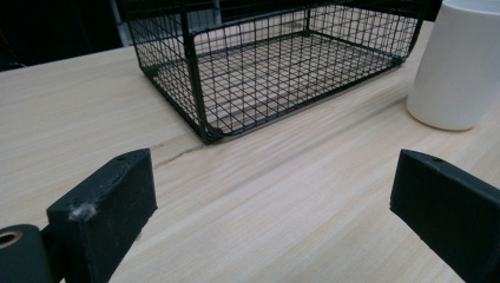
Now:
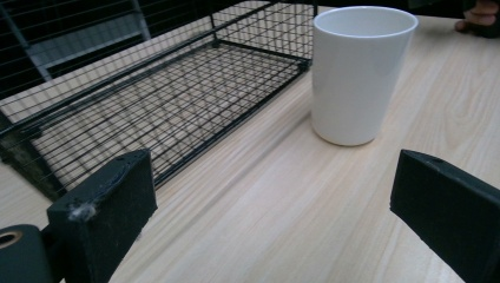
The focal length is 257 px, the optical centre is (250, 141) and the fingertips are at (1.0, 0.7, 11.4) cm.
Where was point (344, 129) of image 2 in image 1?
[444, 114]
